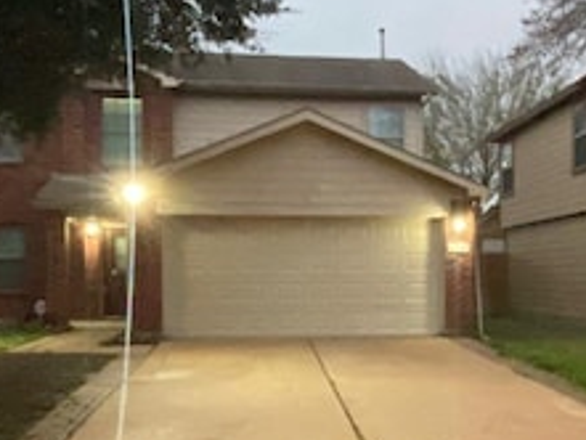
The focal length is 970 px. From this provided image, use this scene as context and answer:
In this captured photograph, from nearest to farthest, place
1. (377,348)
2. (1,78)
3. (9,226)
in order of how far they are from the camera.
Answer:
(1,78), (377,348), (9,226)

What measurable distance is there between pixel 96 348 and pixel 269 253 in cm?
367

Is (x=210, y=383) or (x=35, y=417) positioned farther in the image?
(x=210, y=383)

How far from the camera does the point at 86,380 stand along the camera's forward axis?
11.3 metres

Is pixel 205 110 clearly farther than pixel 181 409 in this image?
Yes

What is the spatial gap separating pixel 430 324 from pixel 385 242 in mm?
1674

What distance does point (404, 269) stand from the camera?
56.7 feet

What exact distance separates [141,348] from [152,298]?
157 centimetres

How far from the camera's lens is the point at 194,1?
37.2 ft

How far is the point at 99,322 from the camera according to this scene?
2030 centimetres

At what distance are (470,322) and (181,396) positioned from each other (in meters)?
7.77

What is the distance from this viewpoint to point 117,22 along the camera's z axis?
1009 centimetres

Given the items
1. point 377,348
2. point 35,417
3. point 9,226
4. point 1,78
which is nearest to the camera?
point 35,417

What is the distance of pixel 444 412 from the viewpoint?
8970 mm

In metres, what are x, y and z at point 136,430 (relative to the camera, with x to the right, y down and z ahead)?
(-1.31, 1.78, 8.20)

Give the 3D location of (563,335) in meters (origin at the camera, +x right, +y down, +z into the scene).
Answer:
(4.80, 2.05, 16.82)

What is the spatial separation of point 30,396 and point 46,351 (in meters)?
4.83

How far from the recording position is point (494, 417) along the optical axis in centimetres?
865

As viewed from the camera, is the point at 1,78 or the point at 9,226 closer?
the point at 1,78

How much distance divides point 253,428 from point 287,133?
9283mm

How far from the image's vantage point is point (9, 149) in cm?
2085

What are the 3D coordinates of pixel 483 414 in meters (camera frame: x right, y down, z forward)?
(1.77, 1.81, 8.80)

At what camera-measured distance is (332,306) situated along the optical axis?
1723 centimetres
